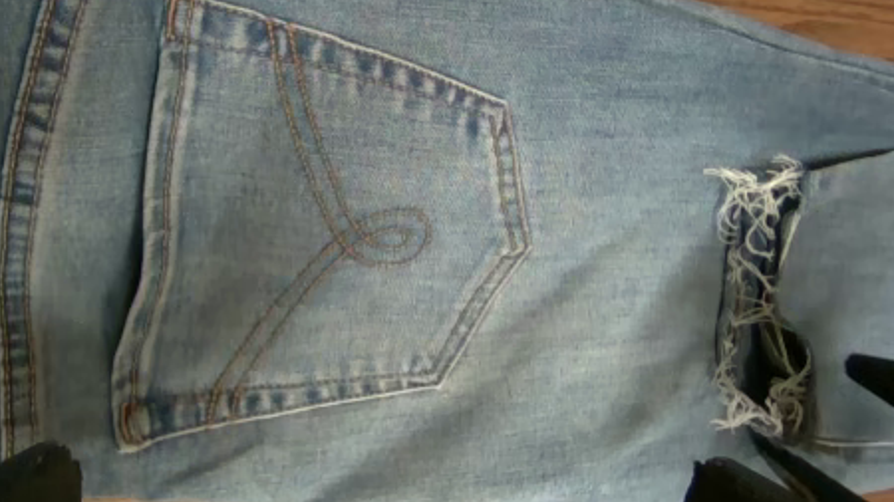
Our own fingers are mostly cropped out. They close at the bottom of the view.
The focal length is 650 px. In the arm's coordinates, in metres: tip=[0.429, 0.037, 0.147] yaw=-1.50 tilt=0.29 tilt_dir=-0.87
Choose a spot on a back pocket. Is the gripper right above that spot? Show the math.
Back pocket: pixel (316, 233)
Going straight down, the gripper lands at: (289, 241)
Offset right in the image ≈ 0.010 m
Offset up in the image ≈ 0.002 m
Image right, in the arm's axes = (cos(yaw), sin(yaw)) = (cos(-1.50), sin(-1.50)) = (0.071, -0.997)
Image up, in the arm's axes = (-sin(yaw), cos(yaw)) = (0.997, 0.071)
Move = offset right × image right + offset up × image up = 0.010 × (0.071, -0.997) + 0.002 × (0.997, 0.071) = (0.003, -0.010) m
Target = tip + move = (0.429, 0.037) + (0.003, -0.010) = (0.432, 0.027) m
Length of the move = √(0.003² + (-0.010)²) = 0.010 m
Lined up (within 0.02 m)? 0.010 < 0.02, so yes
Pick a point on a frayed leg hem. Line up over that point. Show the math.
Frayed leg hem: pixel (753, 300)
Going straight down, the gripper lands at: (289, 241)
Offset right in the image ≈ 0.211 m
Offset up in the image ≈ -0.041 m
Image right, in the arm's axes = (cos(yaw), sin(yaw)) = (cos(-1.50), sin(-1.50)) = (0.071, -0.997)
Image up, in the arm's axes = (-sin(yaw), cos(yaw)) = (0.997, 0.071)
Move = offset right × image right + offset up × image up = 0.211 × (0.071, -0.997) + (-0.041) × (0.997, 0.071) = (-0.026, -0.213) m
Target = tip + move = (0.429, 0.037) + (-0.026, -0.213) = (0.403, -0.176) m
Length of the move = √((-0.026)² + (-0.213)²) = 0.215 m
Lined up before the move (within 0.02 m)? 0.215 ≥ 0.02, so no
